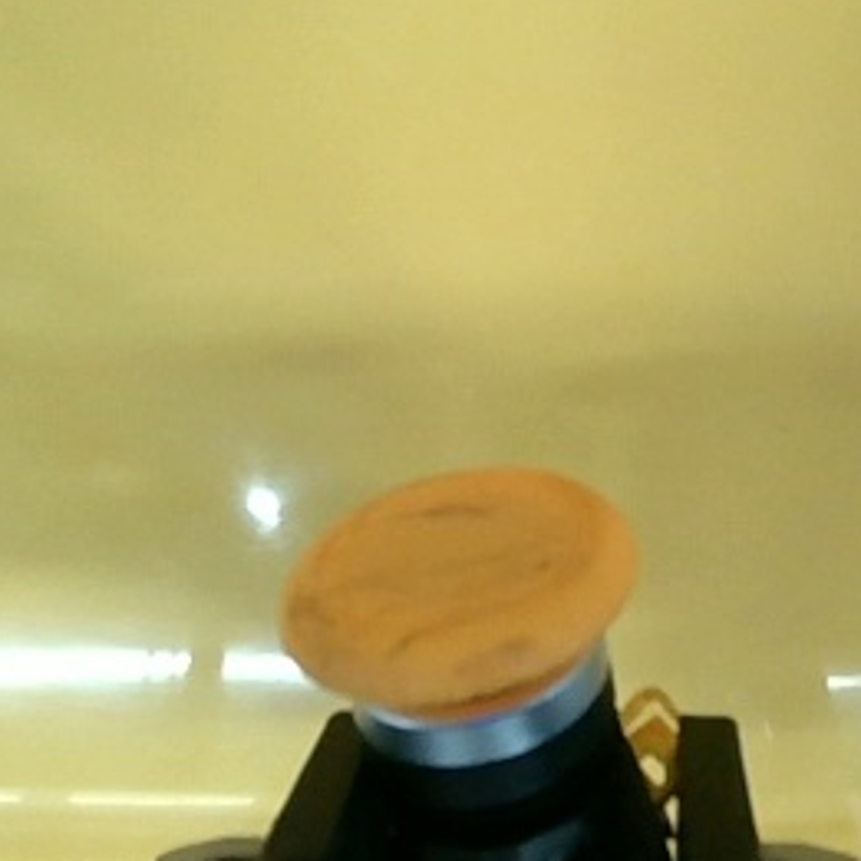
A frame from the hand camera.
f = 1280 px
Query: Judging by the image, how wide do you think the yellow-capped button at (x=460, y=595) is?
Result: 41 mm
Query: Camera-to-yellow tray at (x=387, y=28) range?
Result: 154 mm
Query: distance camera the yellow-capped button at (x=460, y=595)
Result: 145 mm
